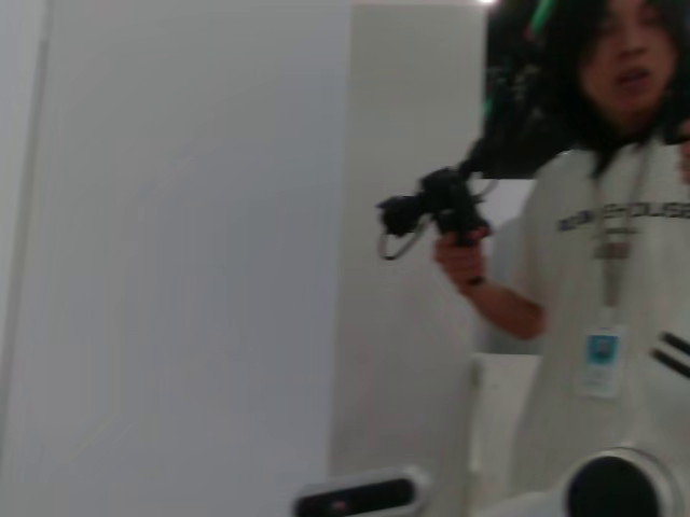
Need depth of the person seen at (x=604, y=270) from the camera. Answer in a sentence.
The depth of the person seen at (x=604, y=270) is 108.2 cm.
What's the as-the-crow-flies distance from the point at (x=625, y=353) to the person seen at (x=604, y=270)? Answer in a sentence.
A string stretched from the point at (x=625, y=353) to the person seen at (x=604, y=270) would measure 14.0 cm.
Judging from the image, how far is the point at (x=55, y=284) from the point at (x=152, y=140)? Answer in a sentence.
The point at (x=55, y=284) and the point at (x=152, y=140) are 22.1 cm apart.
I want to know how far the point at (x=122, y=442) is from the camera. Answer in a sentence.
Seen from the camera, the point at (x=122, y=442) lies at a depth of 80.1 cm.
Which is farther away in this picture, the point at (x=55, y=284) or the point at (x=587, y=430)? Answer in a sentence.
From the camera's viewpoint, the farther of the point at (x=55, y=284) and the point at (x=587, y=430) is the point at (x=587, y=430).
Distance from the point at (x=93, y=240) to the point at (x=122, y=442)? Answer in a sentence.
The real-world distance between the point at (x=122, y=442) and the point at (x=93, y=240) is approximately 25.3 cm.
